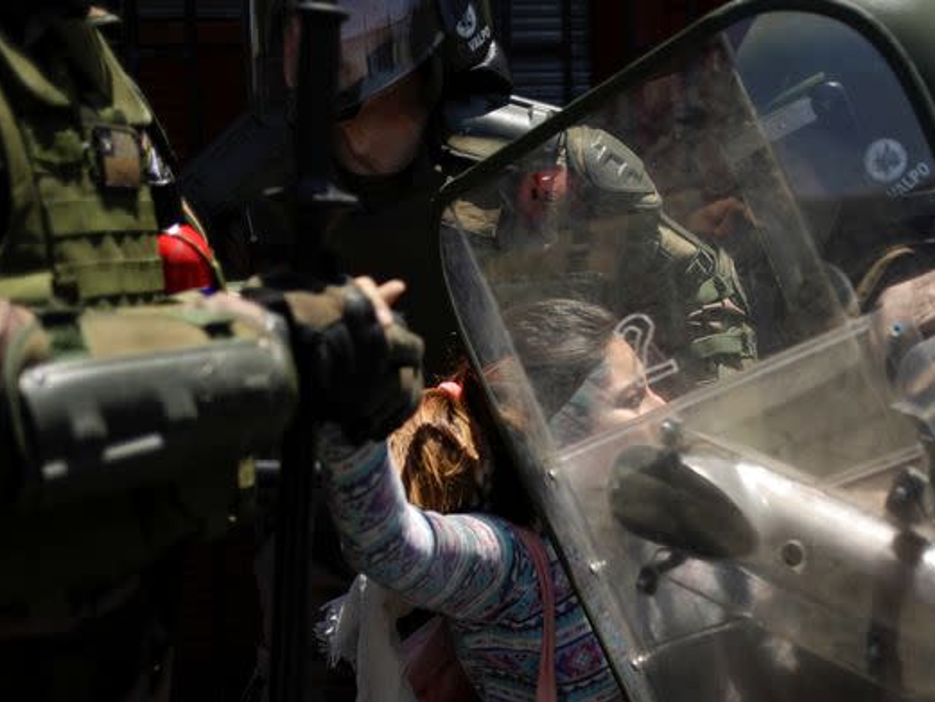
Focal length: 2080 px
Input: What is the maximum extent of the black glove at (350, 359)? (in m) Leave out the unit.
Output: 0.22
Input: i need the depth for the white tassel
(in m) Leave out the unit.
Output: 2.94
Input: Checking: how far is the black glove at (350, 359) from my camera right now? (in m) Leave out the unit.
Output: 2.40
